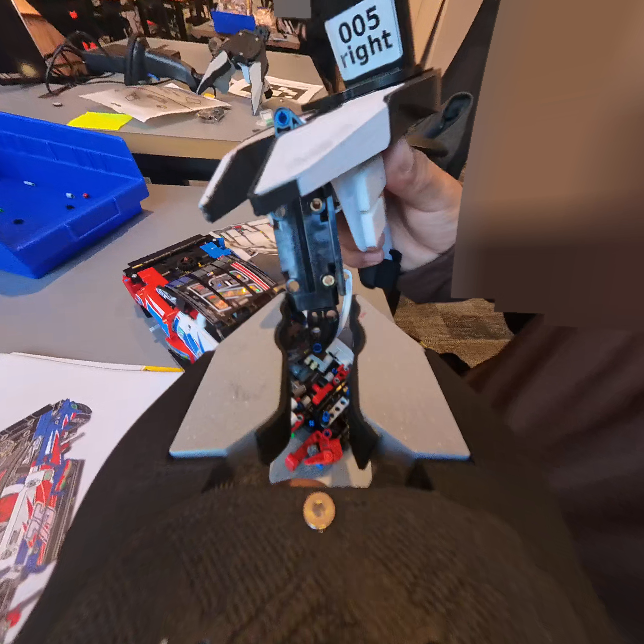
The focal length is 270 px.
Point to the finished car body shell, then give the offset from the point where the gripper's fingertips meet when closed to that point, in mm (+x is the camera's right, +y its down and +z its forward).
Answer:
(195, 296), offset (-113, -8, 89)

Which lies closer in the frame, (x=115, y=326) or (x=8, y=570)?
(x=8, y=570)

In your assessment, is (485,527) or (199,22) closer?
(485,527)

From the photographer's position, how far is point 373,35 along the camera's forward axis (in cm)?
15.6

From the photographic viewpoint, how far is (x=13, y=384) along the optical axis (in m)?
0.241

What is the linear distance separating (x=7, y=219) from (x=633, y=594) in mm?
716

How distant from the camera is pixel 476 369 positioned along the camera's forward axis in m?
0.302

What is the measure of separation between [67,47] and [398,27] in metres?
1.037

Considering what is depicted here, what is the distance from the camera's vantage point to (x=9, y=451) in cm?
20.7

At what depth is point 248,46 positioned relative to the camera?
1.841 ft

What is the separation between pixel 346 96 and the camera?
0.467 feet

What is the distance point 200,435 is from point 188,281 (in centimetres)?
22.8

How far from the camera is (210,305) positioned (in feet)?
0.770

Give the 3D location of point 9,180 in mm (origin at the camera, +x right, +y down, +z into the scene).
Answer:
(-535, -241, 462)

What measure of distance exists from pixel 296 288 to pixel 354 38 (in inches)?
6.34

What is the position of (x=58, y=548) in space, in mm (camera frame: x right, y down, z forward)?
(-168, 144, 172)

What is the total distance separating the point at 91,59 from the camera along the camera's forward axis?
675mm

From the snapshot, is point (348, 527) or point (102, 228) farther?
point (102, 228)

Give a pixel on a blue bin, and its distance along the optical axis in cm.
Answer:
[62, 195], 45.0 cm
